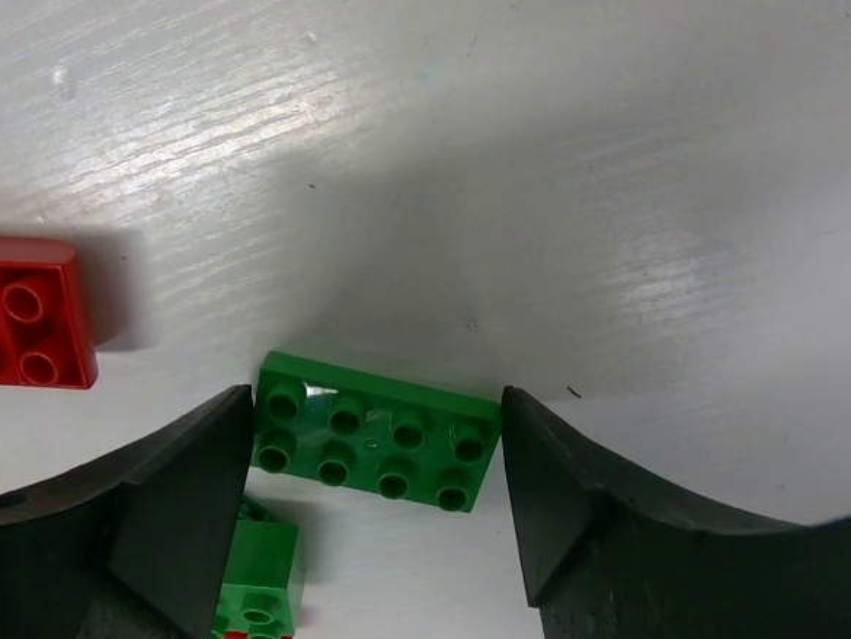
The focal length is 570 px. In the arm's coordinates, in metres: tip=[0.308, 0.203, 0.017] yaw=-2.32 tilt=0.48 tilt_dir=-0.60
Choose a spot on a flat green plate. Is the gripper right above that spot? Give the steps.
Flat green plate: pixel (374, 450)
Going straight down, the gripper lands at: (375, 402)
Offset right in the picture ≈ 0.000 m
Offset up in the picture ≈ -0.011 m
Picture right, in the arm's axes = (cos(yaw), sin(yaw)) = (cos(-2.32), sin(-2.32)) = (-0.681, -0.732)
Picture up, in the arm's axes = (-sin(yaw), cos(yaw)) = (0.732, -0.681)
Move = offset right × picture right + offset up × picture up = 0.000 × (-0.681, -0.732) + (-0.011) × (0.732, -0.681) = (-0.008, 0.007) m
Goal = tip + move = (0.308, 0.203) + (-0.008, 0.007) = (0.300, 0.210) m
Distance to move = √((-0.008)² + 0.007²) = 0.011 m
Lined up (within 0.02 m)? 0.011 < 0.02, so yes
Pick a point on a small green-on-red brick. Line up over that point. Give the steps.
Small green-on-red brick: pixel (258, 603)
Going straight down, the gripper lands at: (375, 402)
Offset right in the picture ≈ -0.029 m
Offset up in the picture ≈ -0.048 m
Picture right, in the arm's axes = (cos(yaw), sin(yaw)) = (cos(-2.32), sin(-2.32)) = (-0.681, -0.732)
Picture up, in the arm's axes = (-sin(yaw), cos(yaw)) = (0.732, -0.681)
Move = offset right × picture right + offset up × picture up = -0.029 × (-0.681, -0.732) + (-0.048) × (0.732, -0.681) = (-0.015, 0.054) m
Goal = tip + move = (0.308, 0.203) + (-0.015, 0.054) = (0.293, 0.257) m
Distance to move = √((-0.015)² + 0.054²) = 0.056 m
Lined up before moving (within 0.02 m)? 0.056 ≥ 0.02, so no
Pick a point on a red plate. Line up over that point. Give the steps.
Red plate: pixel (0, 326)
Going straight down, the gripper lands at: (375, 402)
Offset right in the picture ≈ -0.083 m
Offset up in the picture ≈ 0.027 m
Picture right, in the arm's axes = (cos(yaw), sin(yaw)) = (cos(-2.32), sin(-2.32)) = (-0.681, -0.732)
Picture up, in the arm's axes = (-sin(yaw), cos(yaw)) = (0.732, -0.681)
Move = offset right × picture right + offset up × picture up = -0.083 × (-0.681, -0.732) + 0.027 × (0.732, -0.681) = (0.076, 0.042) m
Goal = tip + move = (0.308, 0.203) + (0.076, 0.042) = (0.384, 0.245) m
Distance to move = √(0.076² + 0.042²) = 0.087 m
Lined up before moving (within 0.02 m)? 0.087 ≥ 0.02, so no
